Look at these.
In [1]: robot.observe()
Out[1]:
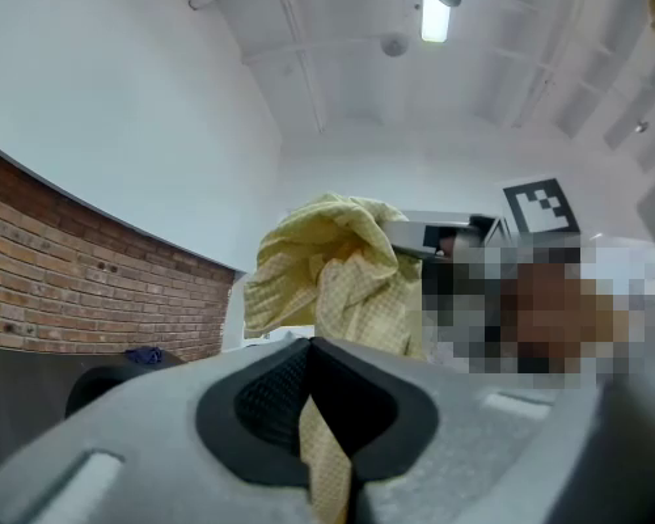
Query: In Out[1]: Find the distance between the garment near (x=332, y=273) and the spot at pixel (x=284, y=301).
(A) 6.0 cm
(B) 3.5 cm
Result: (A)
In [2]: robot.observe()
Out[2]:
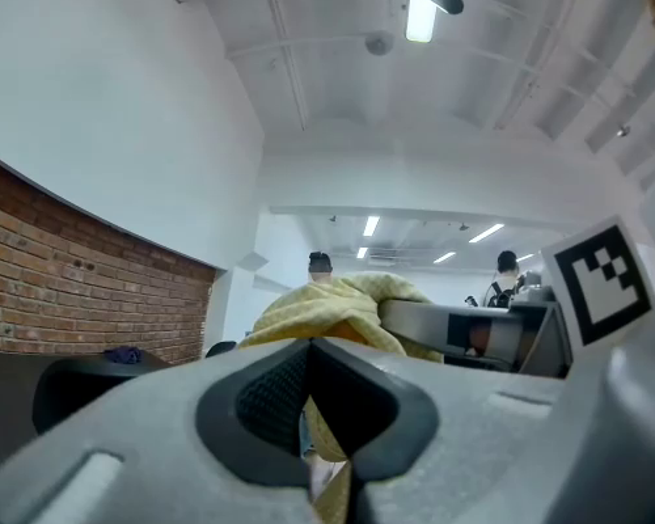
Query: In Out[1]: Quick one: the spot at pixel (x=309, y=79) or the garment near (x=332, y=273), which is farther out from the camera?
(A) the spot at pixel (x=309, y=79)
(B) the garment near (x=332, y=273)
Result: (A)
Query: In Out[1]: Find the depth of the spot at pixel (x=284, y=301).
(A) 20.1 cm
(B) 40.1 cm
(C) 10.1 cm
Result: (A)
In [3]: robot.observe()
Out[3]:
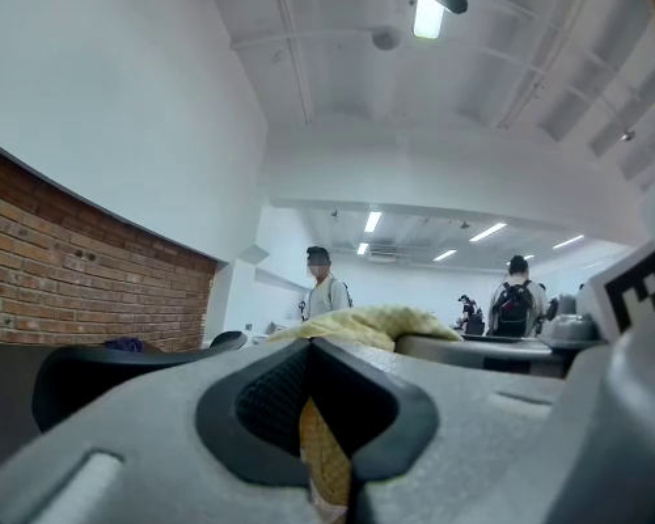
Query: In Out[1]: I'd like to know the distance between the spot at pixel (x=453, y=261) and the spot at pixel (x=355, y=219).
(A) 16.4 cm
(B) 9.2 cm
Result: (B)
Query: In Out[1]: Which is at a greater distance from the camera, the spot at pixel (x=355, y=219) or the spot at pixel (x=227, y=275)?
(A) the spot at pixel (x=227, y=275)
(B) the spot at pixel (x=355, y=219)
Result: (A)
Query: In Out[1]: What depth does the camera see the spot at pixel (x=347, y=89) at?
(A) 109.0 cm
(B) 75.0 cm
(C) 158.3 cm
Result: (C)
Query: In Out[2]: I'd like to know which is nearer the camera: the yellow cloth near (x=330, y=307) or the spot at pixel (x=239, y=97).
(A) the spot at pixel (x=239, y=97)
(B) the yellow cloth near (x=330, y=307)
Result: (B)
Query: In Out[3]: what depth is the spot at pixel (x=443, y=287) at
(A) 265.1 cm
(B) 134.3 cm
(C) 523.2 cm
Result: (C)
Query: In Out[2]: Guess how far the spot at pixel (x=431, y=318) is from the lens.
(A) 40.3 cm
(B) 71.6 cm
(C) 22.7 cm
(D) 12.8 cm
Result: (D)
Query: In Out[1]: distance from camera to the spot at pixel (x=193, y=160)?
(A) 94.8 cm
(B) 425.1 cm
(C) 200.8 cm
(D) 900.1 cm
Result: (A)
